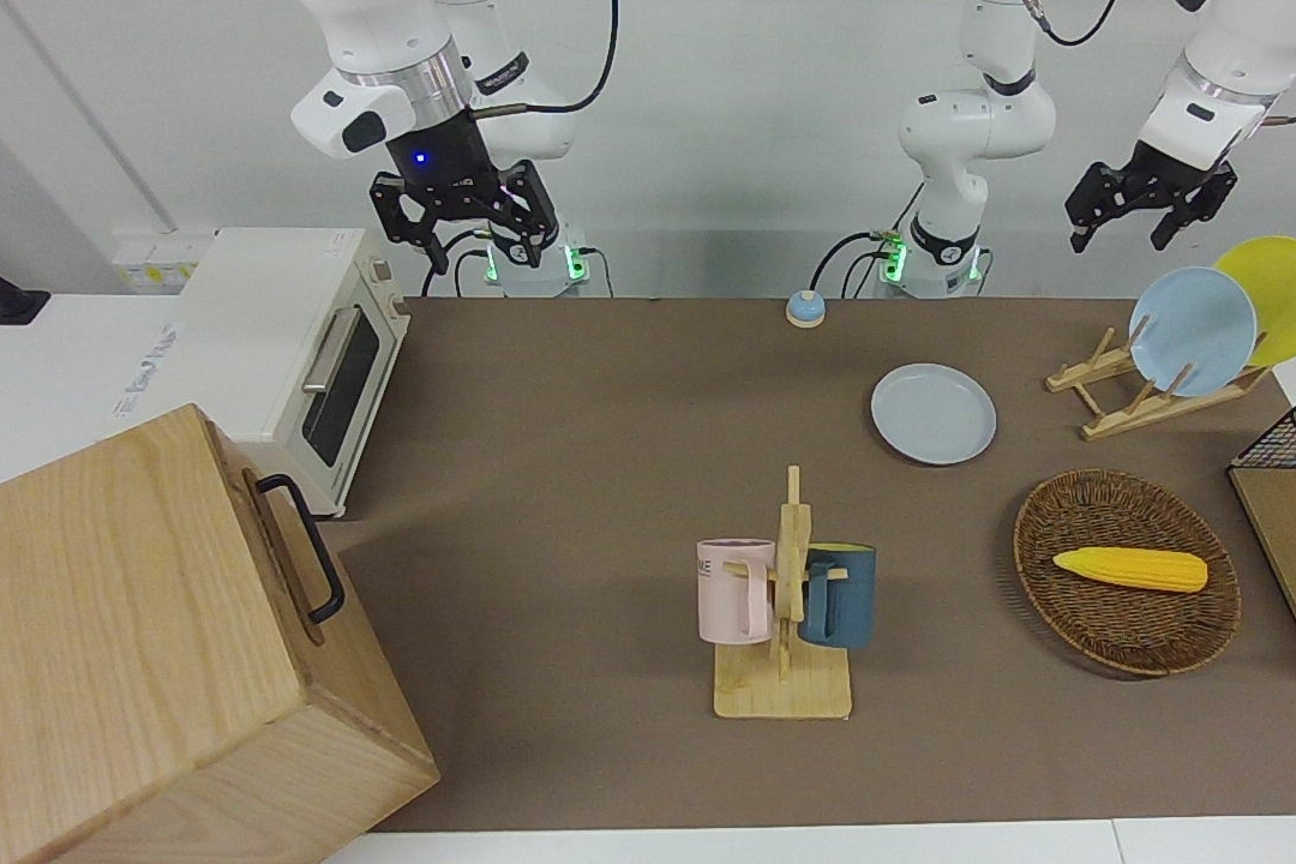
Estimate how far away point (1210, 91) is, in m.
0.60
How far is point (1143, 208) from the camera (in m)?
0.74
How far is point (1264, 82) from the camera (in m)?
0.58
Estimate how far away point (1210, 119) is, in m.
0.60
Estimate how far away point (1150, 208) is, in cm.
74.0
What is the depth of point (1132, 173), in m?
0.70
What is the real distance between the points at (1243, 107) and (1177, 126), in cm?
5.4
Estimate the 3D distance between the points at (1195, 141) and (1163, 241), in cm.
21.0
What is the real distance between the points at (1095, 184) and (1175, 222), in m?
0.13
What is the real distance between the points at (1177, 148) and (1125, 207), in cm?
12.4
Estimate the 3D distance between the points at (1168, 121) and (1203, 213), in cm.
19.2
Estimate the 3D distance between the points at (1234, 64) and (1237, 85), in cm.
1.9
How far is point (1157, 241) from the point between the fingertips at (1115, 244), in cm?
4.5
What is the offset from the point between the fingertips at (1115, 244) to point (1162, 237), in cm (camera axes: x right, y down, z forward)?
4.5, -0.5, -1.1
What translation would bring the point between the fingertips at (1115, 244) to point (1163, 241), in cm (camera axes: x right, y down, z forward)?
4.5, 0.1, -1.2
